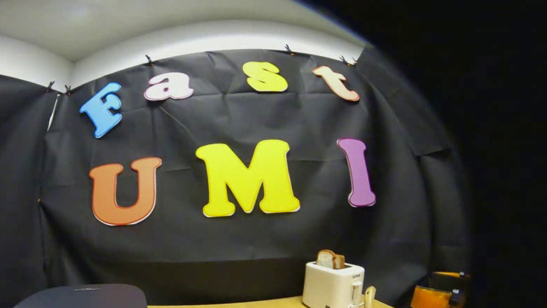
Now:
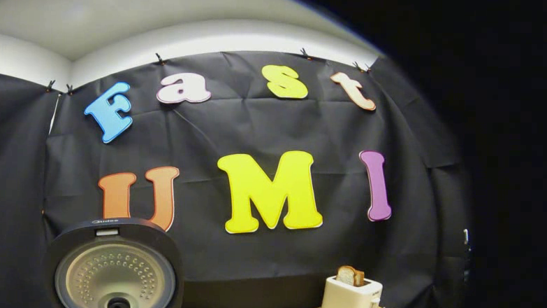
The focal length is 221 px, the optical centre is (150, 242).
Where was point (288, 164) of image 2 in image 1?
[264, 152]
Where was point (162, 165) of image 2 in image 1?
[146, 156]
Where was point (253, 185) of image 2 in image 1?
[230, 172]
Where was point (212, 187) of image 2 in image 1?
[191, 174]
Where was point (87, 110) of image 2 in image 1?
[82, 108]
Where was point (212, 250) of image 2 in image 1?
[190, 233]
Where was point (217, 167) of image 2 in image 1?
[195, 156]
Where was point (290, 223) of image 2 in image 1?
[267, 207]
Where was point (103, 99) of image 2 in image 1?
[96, 98]
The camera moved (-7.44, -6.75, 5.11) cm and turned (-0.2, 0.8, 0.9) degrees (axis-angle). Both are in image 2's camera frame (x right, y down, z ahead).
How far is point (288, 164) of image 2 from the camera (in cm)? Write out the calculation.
Same point in image 1: (264, 152)
Lens distortion: too large to triangulate
Estimated depth ≈ 56.7 cm
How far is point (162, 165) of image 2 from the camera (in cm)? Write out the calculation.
Same point in image 1: (146, 156)
Lens distortion: too large to triangulate
Estimated depth ≈ 75.0 cm
